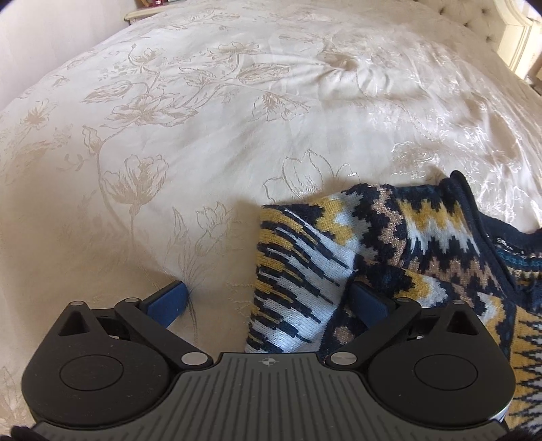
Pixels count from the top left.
Looking through the camera, the point at (282, 255) is about 12.8 cm away.
Of the two, the point at (147, 110) and the point at (366, 207), the one nearest the camera is the point at (366, 207).
Along the optical axis, the point at (282, 283) is offset behind the point at (239, 360) by 6.1 cm.
The point at (311, 57) appears at a camera distance of 25.6 cm.
The distance between the camera and the point at (116, 181) comes out to 14.6 cm.
